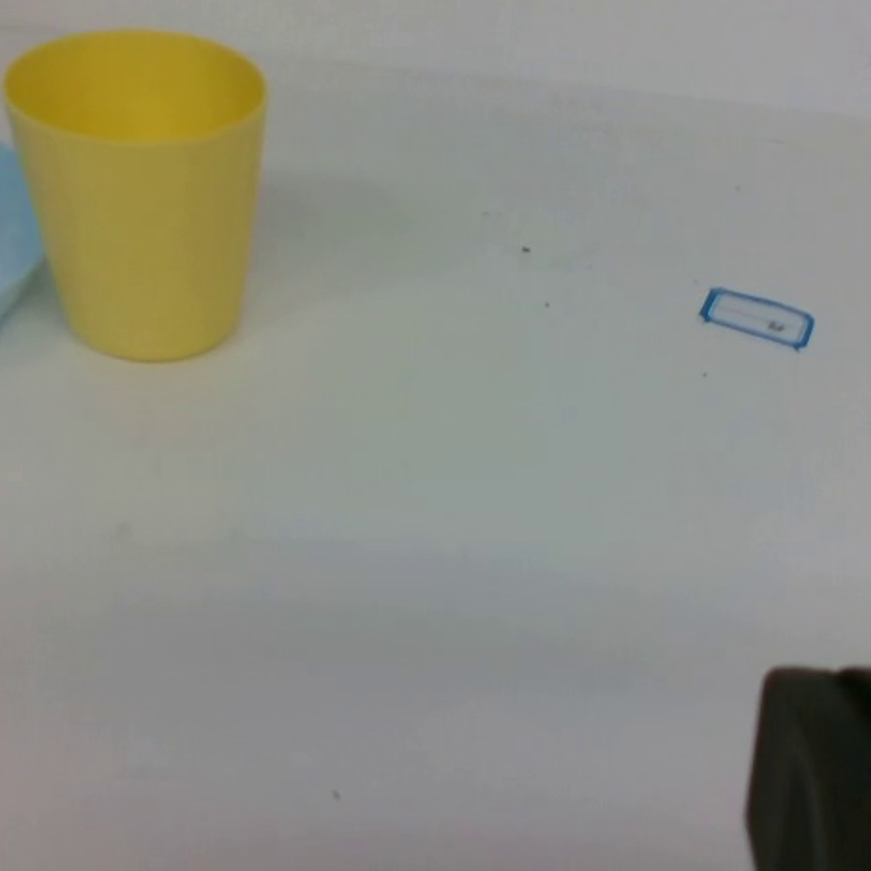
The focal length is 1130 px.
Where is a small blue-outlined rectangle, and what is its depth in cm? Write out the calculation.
Location: (759, 319)
Edges: (705, 301), (811, 333)
Size in pixels = sqrt((811 - 705)**2 + (333 - 301)**2) = 111 px
Physical size ~ 3.9 cm
Depth = focal length * physical size / size in pixels = 1130 * 3.9 / 111 = 39.7 cm
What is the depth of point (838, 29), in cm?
52.4
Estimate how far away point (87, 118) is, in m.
0.37
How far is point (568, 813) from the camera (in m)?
0.27
